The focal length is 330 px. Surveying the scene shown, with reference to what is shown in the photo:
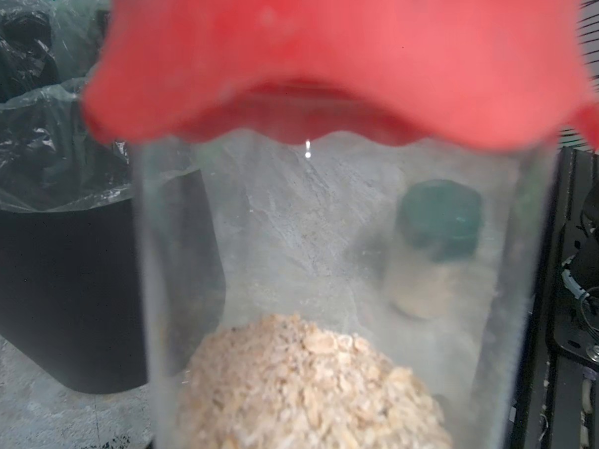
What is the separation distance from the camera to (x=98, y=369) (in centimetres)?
28.7

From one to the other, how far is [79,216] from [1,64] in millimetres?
190

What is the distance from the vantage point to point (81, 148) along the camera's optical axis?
165mm

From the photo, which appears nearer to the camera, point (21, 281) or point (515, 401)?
point (21, 281)

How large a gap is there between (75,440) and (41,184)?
23.7 cm

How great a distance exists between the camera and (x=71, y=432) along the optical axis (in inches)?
11.59

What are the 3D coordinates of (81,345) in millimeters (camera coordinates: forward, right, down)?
(262, -166, 86)

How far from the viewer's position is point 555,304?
340 millimetres

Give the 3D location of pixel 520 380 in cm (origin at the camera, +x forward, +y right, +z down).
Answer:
(30.3, 20.6, 13.6)

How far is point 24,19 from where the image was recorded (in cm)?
26.9

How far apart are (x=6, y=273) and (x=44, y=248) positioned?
35 millimetres

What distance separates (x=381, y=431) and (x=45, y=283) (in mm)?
227

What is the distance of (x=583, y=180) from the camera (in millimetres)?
488

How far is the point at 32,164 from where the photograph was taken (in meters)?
0.16

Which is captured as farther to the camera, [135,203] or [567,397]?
[567,397]

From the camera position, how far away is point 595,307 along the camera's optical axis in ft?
1.08

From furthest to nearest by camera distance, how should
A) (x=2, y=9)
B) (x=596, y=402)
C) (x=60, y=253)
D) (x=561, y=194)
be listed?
(x=561, y=194)
(x=596, y=402)
(x=2, y=9)
(x=60, y=253)
